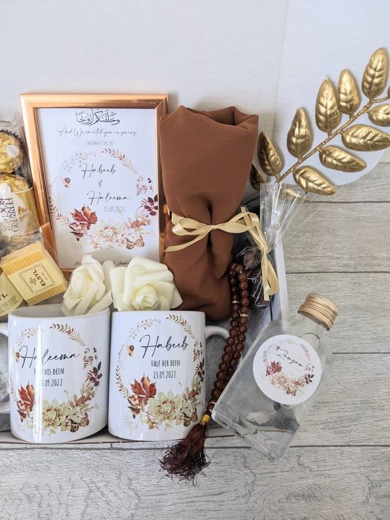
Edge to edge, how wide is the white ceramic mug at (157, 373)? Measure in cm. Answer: About 7.2cm.
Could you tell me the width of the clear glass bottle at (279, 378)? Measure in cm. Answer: About 6.1cm.
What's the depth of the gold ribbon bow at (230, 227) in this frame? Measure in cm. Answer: About 46.7cm.
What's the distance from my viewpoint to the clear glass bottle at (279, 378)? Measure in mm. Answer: About 436mm.
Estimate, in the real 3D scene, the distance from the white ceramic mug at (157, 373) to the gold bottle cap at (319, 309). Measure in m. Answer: About 0.129m.
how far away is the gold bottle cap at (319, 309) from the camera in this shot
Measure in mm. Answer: About 434mm.
